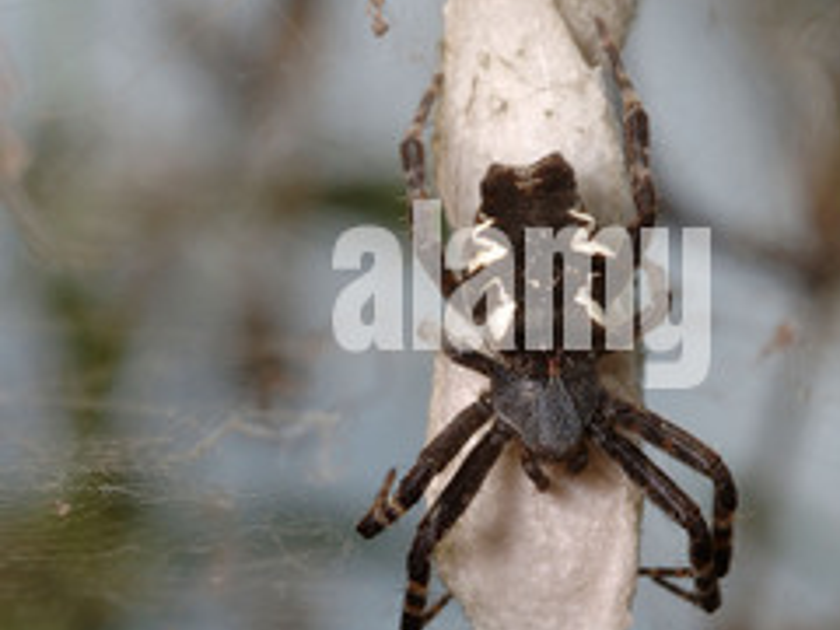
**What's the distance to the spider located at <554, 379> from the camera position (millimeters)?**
Maybe 91 millimeters.

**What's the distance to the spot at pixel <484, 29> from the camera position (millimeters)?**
Maybe 84 millimeters.

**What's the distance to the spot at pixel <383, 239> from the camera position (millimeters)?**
Maybe 103 millimeters.

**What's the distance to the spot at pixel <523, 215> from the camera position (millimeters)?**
Maybe 85 millimeters.

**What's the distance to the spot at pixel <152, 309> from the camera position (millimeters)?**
Maybe 106 millimeters.

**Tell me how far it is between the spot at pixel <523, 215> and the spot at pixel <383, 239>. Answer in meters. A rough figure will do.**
~0.02 meters

